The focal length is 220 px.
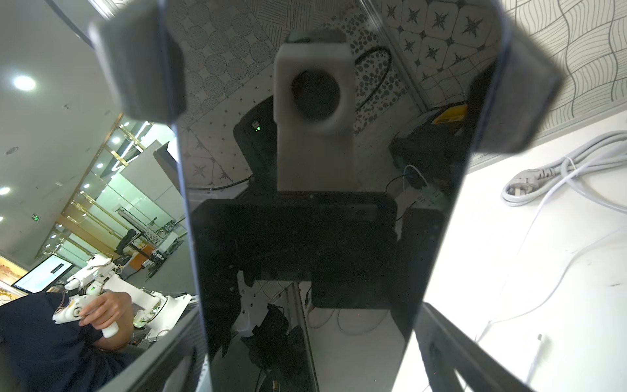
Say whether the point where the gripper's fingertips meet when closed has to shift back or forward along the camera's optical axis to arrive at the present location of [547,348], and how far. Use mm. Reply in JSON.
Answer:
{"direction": "forward", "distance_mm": 157}

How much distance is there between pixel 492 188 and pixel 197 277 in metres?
0.544

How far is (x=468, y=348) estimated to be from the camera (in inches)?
2.76

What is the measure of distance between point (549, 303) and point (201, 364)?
0.399m

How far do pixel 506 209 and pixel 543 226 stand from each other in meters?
0.059

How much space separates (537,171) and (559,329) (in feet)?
0.746

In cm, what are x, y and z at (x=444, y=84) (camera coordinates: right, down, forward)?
(3.3, -2.5, 5.5)

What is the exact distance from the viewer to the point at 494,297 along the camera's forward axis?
31.6 cm

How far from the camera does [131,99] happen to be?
0.141 ft

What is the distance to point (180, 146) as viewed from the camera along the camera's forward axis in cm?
6.1

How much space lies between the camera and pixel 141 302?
2.708ft

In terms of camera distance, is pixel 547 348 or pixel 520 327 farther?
pixel 520 327

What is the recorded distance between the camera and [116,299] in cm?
70.5

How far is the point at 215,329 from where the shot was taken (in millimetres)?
77

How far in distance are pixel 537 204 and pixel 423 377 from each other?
1.046ft

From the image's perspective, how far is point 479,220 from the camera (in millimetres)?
408

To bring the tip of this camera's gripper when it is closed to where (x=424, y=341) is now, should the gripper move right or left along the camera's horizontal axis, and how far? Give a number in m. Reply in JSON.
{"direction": "right", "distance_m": 0.045}

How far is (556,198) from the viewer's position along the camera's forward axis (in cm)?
35.4

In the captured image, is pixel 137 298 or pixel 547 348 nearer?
pixel 547 348

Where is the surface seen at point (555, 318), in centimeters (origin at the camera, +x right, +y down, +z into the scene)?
(29.6, 14.4, 26.4)

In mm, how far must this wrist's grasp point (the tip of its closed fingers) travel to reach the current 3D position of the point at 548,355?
332

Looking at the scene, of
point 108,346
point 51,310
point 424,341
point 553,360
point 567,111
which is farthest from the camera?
point 108,346

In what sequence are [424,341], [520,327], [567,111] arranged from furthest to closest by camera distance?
[567,111] → [520,327] → [424,341]

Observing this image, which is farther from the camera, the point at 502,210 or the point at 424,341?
the point at 502,210

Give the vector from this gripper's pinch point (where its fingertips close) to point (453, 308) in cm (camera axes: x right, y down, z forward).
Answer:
(22.0, 11.8, 24.3)

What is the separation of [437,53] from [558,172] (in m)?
0.479

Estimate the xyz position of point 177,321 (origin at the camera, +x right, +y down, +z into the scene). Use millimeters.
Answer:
(-505, 461, 834)
